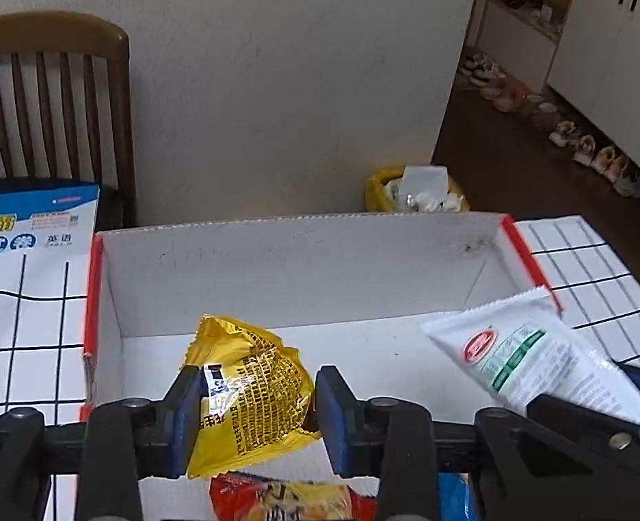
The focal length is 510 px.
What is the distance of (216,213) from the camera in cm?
124.3

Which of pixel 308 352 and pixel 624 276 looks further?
pixel 624 276

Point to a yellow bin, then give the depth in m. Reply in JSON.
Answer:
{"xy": [414, 189], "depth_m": 1.245}

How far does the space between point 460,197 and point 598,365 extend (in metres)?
1.16

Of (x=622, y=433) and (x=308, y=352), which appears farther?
(x=308, y=352)

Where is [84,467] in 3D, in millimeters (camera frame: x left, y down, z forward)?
(37, 33, 71)

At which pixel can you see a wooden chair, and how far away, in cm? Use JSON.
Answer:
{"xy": [25, 33], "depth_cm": 72.7}

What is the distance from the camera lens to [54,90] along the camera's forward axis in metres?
0.84

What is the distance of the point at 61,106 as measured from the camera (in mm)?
861

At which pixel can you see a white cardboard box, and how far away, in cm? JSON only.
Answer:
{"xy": [299, 265], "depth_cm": 33.4}

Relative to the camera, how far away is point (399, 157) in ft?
4.32

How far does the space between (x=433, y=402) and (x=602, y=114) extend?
218.3cm

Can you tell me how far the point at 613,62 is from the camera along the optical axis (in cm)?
185.9

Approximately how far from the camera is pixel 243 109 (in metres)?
1.06

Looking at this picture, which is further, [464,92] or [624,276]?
[464,92]

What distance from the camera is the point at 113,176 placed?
0.95 metres

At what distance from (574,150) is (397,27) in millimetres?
1512

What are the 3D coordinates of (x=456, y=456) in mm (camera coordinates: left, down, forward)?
(-27, 38, 92)

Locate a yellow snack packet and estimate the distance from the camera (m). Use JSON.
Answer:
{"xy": [255, 402], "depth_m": 0.133}

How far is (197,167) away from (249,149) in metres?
0.13

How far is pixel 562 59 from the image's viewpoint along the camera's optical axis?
2158mm
